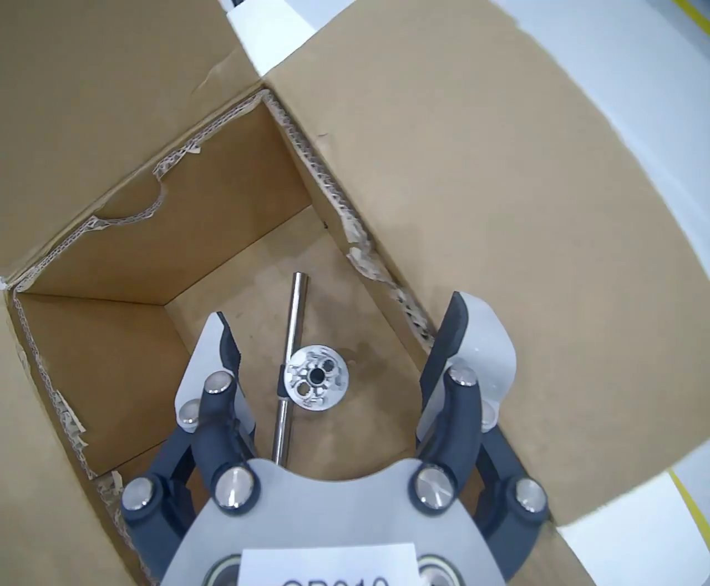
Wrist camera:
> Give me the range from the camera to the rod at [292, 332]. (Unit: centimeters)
The rod at [292, 332] appears at a camera distance of 29.2 cm.
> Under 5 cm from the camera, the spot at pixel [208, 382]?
no
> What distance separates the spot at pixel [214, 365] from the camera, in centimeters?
The spot at pixel [214, 365] lies at roughly 9.3 cm from the camera.
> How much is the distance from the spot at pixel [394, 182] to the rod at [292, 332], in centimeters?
The direct distance between the spot at pixel [394, 182] and the rod at [292, 332] works out to 19.7 cm.
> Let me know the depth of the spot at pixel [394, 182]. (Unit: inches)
The camera sees the spot at pixel [394, 182] at a depth of 5.8 in.
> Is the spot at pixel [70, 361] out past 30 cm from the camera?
no
